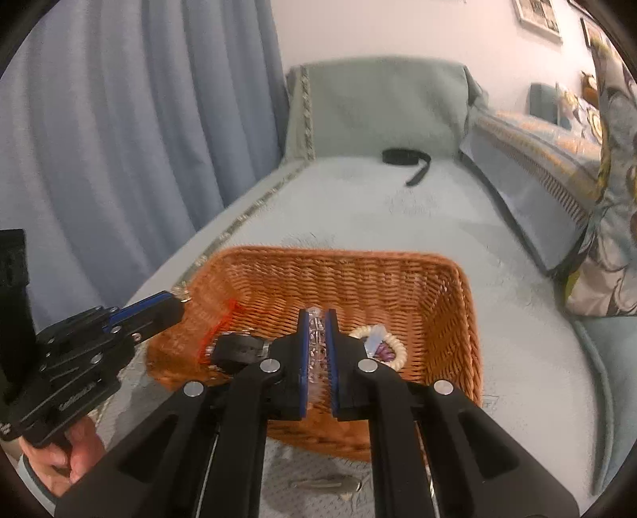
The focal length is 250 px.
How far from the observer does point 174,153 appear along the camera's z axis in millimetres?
566

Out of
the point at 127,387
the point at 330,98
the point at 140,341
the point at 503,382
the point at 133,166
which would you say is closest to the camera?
the point at 140,341

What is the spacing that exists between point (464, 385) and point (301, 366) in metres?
0.131

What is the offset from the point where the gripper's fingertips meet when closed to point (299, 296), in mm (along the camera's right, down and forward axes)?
(-23, 9, 162)

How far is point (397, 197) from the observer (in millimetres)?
534

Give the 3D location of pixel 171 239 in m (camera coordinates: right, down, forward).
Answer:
(-0.403, -0.053, 0.587)

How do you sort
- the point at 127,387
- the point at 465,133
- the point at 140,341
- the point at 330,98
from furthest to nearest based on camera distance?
the point at 330,98 → the point at 465,133 → the point at 127,387 → the point at 140,341

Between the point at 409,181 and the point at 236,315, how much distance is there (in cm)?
55.4

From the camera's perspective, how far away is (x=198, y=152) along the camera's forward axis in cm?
59.9

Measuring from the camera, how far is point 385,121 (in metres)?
0.846

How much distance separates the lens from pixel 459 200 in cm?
50.4

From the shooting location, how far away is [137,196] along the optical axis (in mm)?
483

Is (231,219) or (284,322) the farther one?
(231,219)

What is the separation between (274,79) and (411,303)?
1157 mm

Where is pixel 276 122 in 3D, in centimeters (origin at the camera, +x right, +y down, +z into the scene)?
(-19.4, -64.5, 102.4)

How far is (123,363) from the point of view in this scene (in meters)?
0.089

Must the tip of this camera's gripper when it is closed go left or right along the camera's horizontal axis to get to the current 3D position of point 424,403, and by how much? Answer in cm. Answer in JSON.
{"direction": "right", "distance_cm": 3.4}

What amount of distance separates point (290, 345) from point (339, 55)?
124.8 centimetres

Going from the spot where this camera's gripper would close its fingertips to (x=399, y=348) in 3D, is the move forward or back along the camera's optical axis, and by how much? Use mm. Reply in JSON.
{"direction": "forward", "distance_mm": 68}

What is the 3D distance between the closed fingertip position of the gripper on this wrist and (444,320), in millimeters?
141

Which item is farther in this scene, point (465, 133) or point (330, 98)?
point (330, 98)

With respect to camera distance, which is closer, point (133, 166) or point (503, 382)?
point (503, 382)

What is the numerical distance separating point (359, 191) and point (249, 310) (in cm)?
42.3

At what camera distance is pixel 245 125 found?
0.793 meters

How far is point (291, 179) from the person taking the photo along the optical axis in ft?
2.490

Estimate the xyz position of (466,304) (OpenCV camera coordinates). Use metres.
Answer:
(0.128, 0.040, 0.182)

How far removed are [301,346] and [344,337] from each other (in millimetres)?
20
